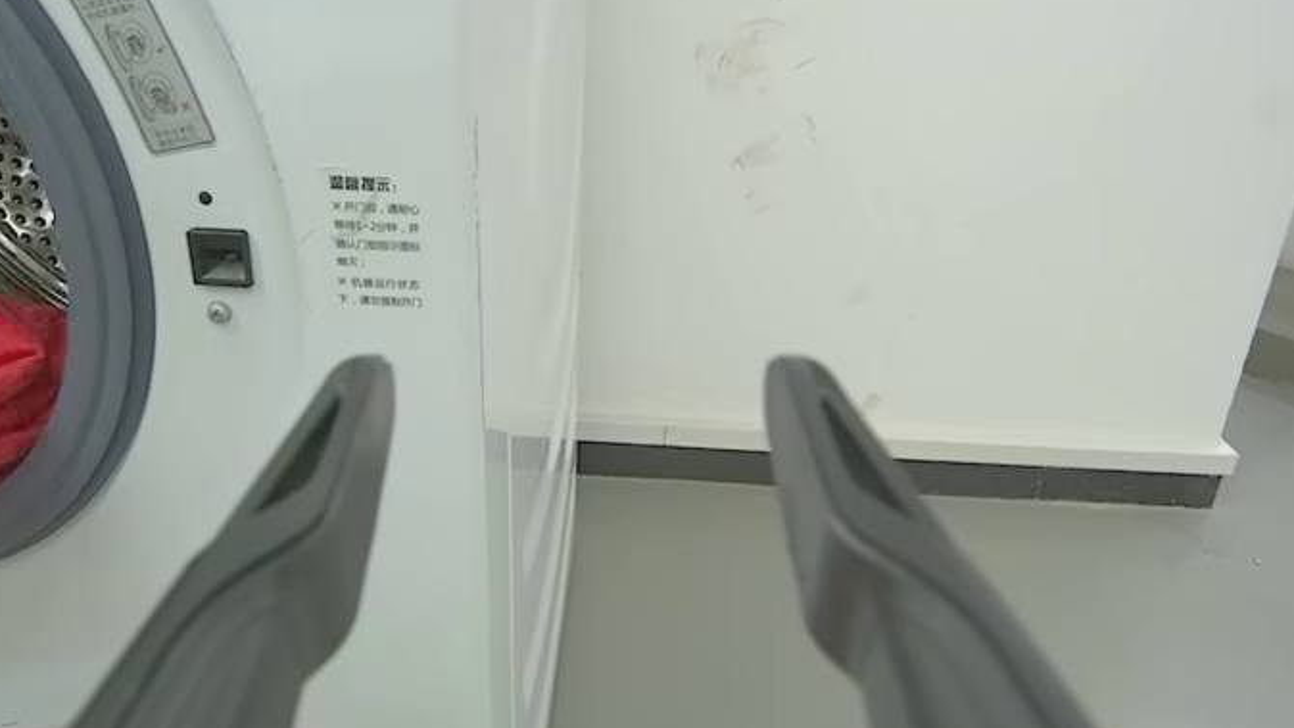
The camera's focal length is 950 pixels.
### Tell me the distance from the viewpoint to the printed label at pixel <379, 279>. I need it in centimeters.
32.6 cm.

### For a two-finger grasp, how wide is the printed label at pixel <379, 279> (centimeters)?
3.4 cm.

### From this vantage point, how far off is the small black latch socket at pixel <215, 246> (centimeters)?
34.9 cm.

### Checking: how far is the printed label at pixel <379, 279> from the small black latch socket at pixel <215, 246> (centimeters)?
7.0 cm.

